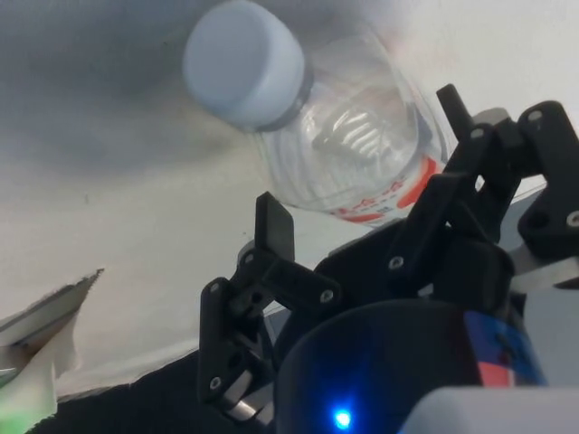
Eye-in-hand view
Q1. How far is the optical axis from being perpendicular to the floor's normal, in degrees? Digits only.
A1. 18

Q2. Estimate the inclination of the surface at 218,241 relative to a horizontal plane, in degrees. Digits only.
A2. 0

